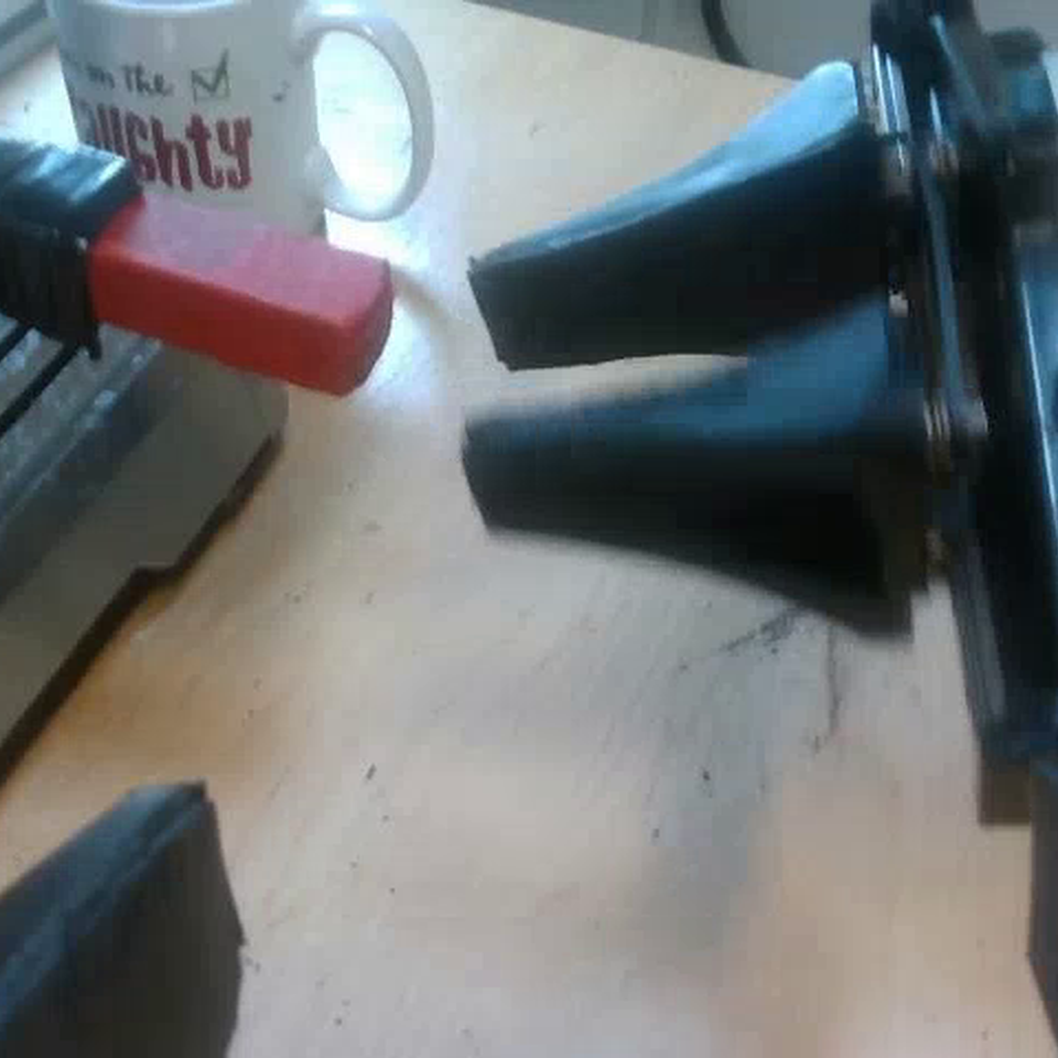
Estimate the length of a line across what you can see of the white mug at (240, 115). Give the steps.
True span ≈ 11.3 cm
Endpoints: (73, 115), (430, 115)
Apparent span = 430 - 73 = 357 px
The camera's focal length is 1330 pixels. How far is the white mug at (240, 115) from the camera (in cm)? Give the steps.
Distance = focal length × true span / apparent span = 1330 × 11.3 / 357 = 42.1 cm
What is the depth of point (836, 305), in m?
0.24
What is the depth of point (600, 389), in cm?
43.9
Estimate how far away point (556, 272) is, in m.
0.25
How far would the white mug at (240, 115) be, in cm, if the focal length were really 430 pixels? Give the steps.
Distance = focal length × true span / apparent span = 430 × 11.3 / 357 = 13.6 cm
